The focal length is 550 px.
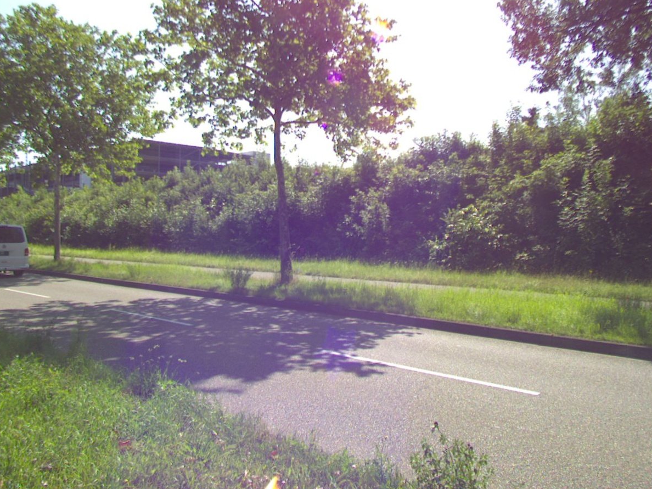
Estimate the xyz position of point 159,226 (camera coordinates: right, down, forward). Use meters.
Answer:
(-12.22, -1.29, 39.61)

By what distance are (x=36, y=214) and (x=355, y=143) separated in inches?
1825

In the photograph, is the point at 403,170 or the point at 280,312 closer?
the point at 280,312

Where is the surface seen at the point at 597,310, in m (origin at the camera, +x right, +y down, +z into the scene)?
(4.94, 1.16, 10.30)

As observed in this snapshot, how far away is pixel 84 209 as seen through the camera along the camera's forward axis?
47.4 m

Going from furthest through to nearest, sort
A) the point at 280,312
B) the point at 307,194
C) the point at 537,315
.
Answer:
the point at 307,194, the point at 280,312, the point at 537,315

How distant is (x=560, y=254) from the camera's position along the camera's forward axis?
21.4 metres

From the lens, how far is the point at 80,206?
5189cm

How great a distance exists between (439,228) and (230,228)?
13.0 meters

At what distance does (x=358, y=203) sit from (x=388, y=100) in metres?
14.4

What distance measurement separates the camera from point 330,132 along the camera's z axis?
18079 millimetres

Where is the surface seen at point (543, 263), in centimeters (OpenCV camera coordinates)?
(806, 67, 2081)

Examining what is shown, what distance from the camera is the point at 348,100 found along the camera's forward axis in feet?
42.4

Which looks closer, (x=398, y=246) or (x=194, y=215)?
(x=398, y=246)

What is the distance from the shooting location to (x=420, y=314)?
10.3 metres

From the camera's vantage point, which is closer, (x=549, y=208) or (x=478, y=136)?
(x=549, y=208)

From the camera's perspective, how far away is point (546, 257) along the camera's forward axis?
20603mm

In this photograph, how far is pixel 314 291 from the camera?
13484mm

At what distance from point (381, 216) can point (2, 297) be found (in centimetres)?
1691

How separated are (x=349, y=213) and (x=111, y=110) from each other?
12.7 metres

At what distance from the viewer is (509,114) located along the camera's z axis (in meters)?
29.7

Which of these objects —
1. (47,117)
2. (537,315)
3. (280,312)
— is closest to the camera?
(537,315)

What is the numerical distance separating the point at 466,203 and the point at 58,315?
20017mm
